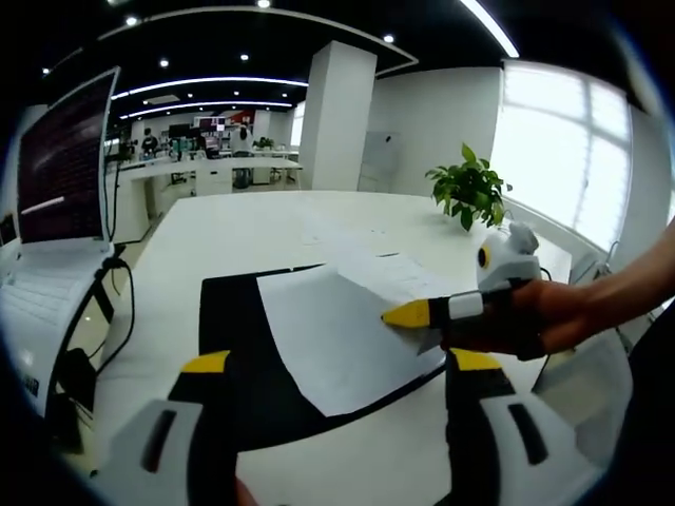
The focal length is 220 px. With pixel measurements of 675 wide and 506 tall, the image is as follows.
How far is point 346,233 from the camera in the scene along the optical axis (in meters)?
0.664

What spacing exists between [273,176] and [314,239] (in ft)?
16.334

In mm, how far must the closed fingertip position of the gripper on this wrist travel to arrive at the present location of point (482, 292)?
147

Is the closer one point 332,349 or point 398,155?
point 332,349

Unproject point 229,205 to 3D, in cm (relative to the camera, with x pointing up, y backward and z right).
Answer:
(19.2, -79.5, -44.2)

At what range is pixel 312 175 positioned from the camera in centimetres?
281.5

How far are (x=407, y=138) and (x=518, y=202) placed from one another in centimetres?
186.6

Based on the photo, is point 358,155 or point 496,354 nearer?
point 496,354

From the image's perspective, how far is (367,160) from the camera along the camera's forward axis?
142.56 inches

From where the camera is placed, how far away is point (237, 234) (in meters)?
0.568

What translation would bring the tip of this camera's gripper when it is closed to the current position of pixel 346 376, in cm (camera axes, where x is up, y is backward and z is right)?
(-9.3, -12.7, 0.4)

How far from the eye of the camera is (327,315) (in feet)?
1.111

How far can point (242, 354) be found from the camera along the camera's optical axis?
25.0 cm

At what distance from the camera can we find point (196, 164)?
6.590ft

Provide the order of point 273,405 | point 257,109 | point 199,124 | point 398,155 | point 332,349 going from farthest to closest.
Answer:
point 257,109 → point 199,124 → point 398,155 → point 332,349 → point 273,405

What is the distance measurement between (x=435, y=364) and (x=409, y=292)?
170 millimetres

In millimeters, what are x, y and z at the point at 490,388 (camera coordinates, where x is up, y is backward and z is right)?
(-54, -60, 60)

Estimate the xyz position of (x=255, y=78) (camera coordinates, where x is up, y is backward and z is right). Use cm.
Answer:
(395.9, -360.5, -191.3)

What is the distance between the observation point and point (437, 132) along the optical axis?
247.0 cm

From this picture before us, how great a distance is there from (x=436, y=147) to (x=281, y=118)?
6.124 meters

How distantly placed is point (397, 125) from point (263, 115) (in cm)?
533.3

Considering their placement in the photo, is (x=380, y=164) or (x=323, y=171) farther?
(x=380, y=164)

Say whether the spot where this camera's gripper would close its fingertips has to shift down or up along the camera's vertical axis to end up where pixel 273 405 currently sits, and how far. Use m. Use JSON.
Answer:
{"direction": "down", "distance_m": 0.111}

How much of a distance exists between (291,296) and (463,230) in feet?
2.884

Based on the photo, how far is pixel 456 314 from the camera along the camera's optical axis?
17.6cm

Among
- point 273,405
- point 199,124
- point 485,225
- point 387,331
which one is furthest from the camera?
point 199,124

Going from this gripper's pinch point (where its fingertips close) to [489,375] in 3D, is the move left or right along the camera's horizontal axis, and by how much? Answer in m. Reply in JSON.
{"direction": "right", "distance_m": 0.061}
